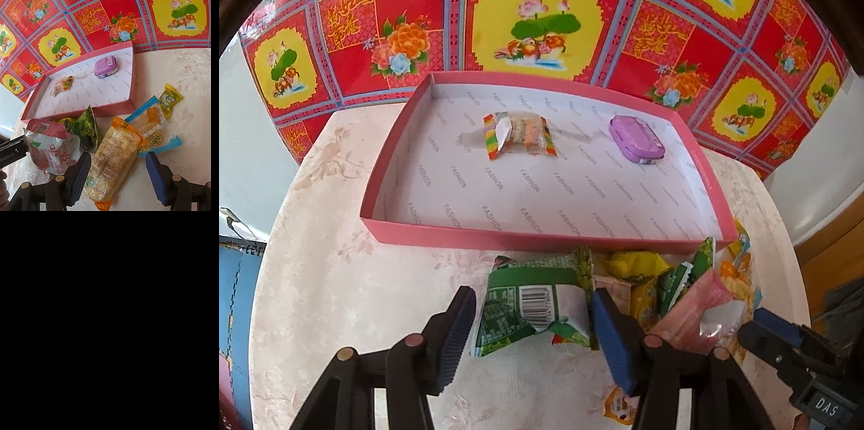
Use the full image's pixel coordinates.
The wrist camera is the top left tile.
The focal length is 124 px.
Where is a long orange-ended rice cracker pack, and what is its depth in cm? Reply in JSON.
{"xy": [113, 164], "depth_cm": 12.1}
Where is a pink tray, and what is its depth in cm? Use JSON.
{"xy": [114, 109], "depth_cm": 16.9}
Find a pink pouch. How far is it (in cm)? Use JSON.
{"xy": [50, 146], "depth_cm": 12.0}
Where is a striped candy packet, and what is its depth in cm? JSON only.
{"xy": [62, 85], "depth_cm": 25.7}
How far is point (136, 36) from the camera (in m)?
0.220
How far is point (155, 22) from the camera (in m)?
0.182
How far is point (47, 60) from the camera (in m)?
0.276
